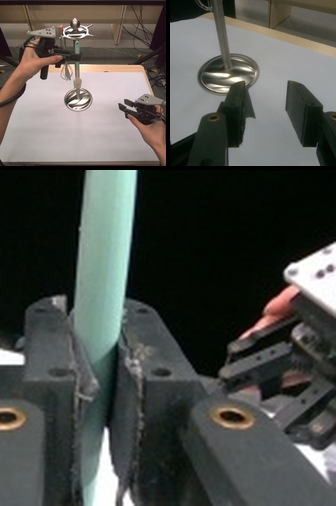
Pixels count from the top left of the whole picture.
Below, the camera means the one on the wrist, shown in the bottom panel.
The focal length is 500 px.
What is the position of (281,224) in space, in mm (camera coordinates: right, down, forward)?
(193, -202, 945)

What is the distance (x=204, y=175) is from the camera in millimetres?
927

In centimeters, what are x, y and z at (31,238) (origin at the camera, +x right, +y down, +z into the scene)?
(-32.2, -23.6, 115.1)

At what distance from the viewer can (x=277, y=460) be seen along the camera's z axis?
0.227 ft

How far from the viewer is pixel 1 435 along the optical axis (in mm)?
67

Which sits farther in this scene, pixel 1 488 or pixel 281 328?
pixel 281 328

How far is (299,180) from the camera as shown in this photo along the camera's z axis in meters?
0.898

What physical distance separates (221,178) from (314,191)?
0.152 meters

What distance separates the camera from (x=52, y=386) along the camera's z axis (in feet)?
0.265

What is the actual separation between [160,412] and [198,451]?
12 millimetres

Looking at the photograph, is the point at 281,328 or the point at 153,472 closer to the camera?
the point at 153,472

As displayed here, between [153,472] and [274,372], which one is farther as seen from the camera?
[274,372]

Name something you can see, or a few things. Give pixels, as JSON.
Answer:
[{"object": "mint handle", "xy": [107, 199]}]

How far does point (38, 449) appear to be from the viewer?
6.5cm

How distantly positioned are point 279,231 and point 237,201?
0.296 feet

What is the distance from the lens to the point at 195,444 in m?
0.075

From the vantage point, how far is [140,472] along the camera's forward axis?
8.6cm

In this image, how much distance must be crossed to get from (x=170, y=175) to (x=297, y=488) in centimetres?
93.1
